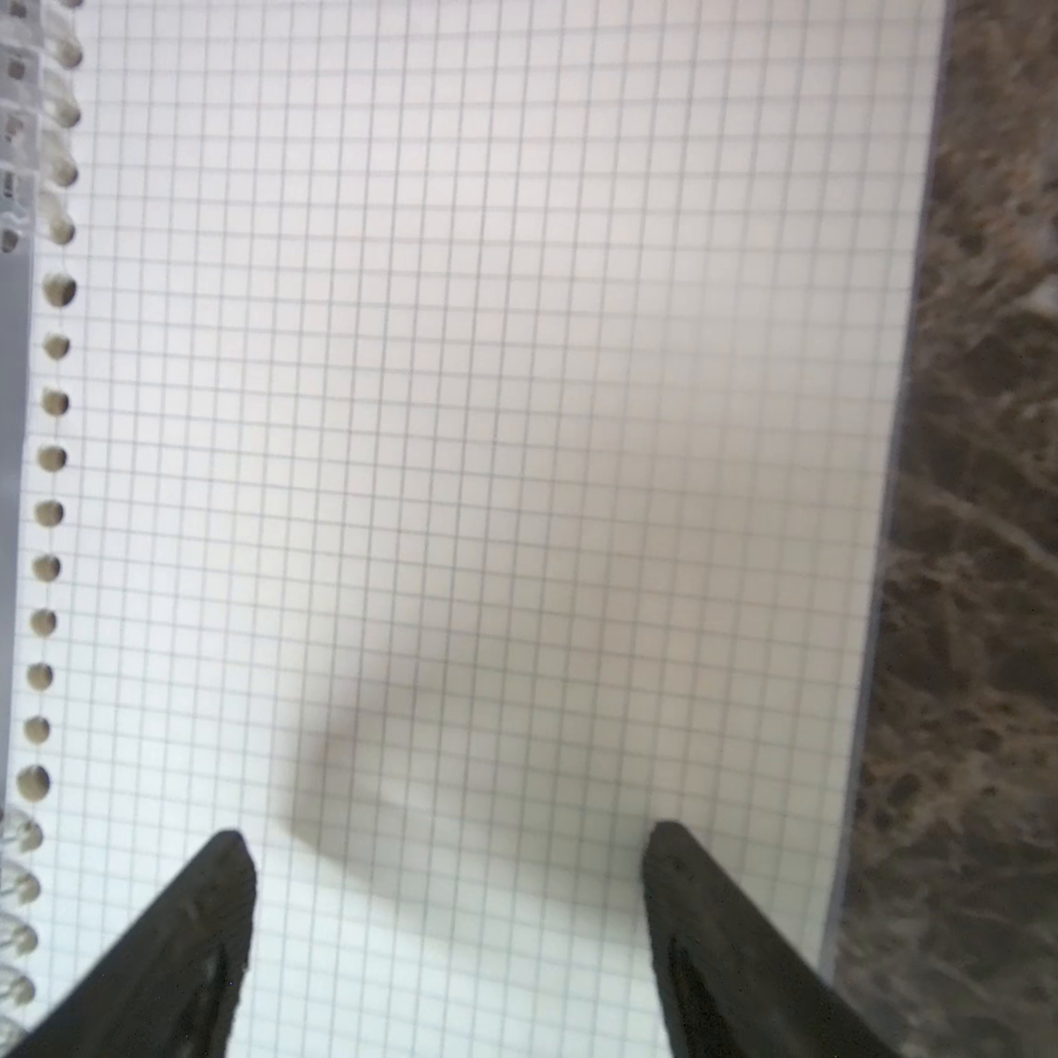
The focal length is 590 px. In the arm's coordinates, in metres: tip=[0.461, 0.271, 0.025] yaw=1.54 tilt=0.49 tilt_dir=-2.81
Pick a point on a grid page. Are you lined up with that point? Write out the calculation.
Grid page: pixel (468, 380)
Where the gripper would land: (459, 824)
Offset right in the image ≈ 0.002 m
Offset up in the image ≈ 0.074 m
Image right, in the arm's axes = (cos(yaw), sin(yaw)) = (cos(1.54), sin(1.54)) = (0.031, 1.000)
Image up, in the arm's axes = (-sin(yaw), cos(yaw)) = (-1.000, 0.031)
Move = offset right × image right + offset up × image up = 0.002 × (0.031, 1.000) + 0.074 × (-1.000, 0.031) = (-0.074, 0.004) m
New position = tip + move = (0.461, 0.271) + (-0.074, 0.004) = (0.387, 0.275) m
Length of the move = √((-0.074)² + 0.004²) = 0.074 m
Lined up (within 0.02 m)? 0.074 ≥ 0.02, so no
